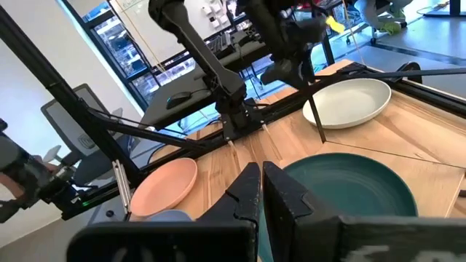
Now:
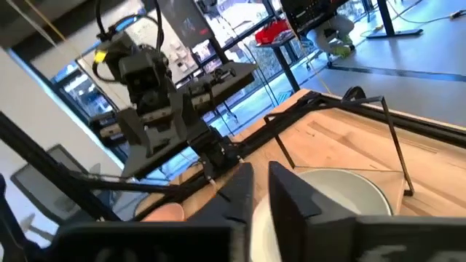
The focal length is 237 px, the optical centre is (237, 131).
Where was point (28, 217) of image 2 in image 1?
[55, 148]
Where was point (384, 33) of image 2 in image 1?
[446, 12]
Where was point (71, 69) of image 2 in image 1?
[104, 10]
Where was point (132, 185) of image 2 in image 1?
[150, 133]
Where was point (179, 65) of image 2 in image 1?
[211, 19]
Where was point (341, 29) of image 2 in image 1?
[396, 1]
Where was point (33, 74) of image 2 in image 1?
[65, 8]
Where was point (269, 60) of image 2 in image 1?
hidden
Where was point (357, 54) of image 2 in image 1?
[407, 33]
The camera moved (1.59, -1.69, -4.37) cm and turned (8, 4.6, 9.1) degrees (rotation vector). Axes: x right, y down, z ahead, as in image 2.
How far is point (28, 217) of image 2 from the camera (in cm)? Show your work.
Match in image 1: (55, 148)
Lens distortion: small
Corrected for the turn = (55, 148) rotated by (-8, -4.6, -9.1) degrees = (25, 218)
Disparity in x = 25 - 28 = -3 px, too small to triangulate
Estimated depth: about 179.2 cm
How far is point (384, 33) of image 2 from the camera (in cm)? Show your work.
Match in image 1: (446, 12)
Lens distortion: small
Corrected for the turn = (446, 12) rotated by (-8, -4.6, -9.1) degrees = (387, 31)
Disparity in x = 387 - 384 = 3 px, too small to triangulate
Estimated depth: about 316.4 cm
